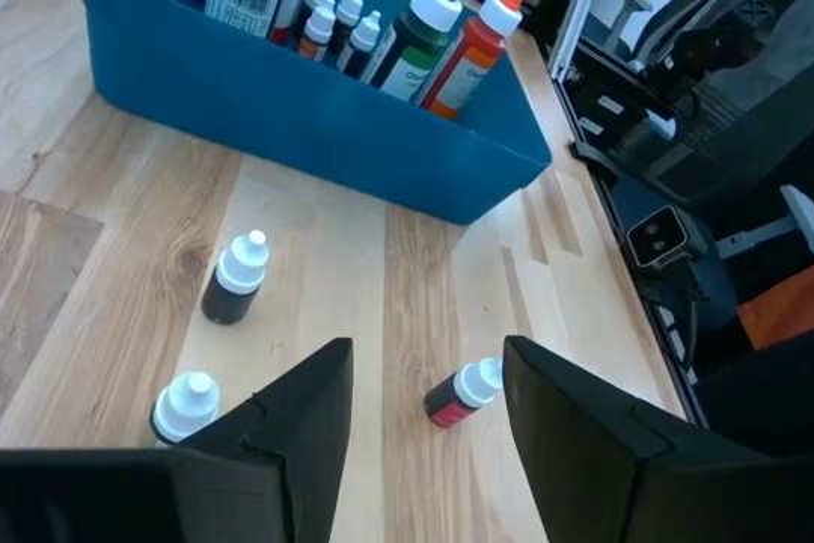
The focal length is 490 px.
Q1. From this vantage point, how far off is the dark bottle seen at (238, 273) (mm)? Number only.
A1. 185

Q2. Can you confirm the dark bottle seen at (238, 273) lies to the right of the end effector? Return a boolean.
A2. False

